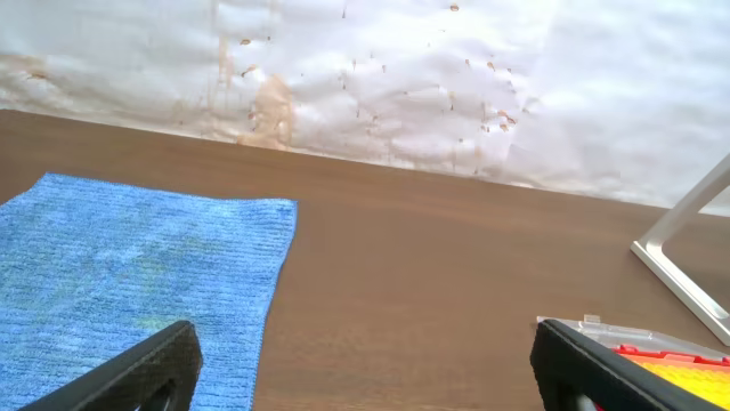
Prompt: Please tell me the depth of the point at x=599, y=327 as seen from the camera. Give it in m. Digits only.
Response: 0.36

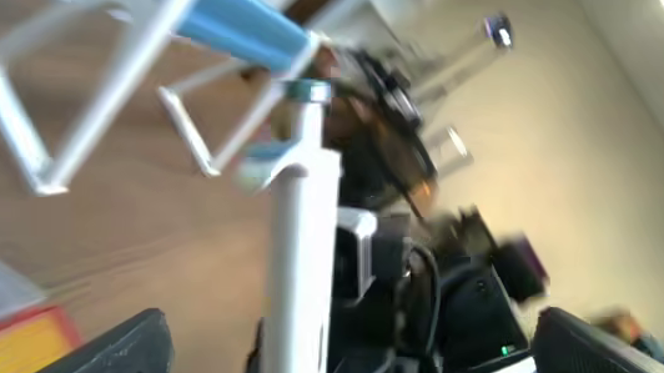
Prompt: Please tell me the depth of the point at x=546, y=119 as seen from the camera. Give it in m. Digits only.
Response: 3.79

